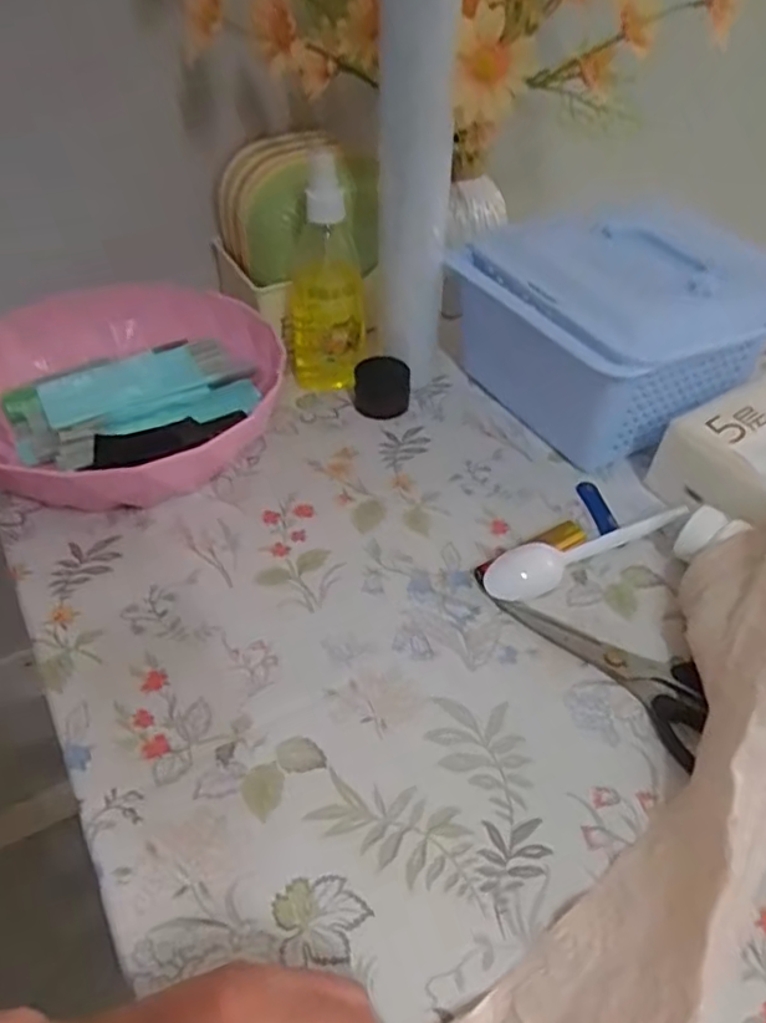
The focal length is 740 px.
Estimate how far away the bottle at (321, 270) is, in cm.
56.6
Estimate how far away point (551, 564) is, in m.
0.47
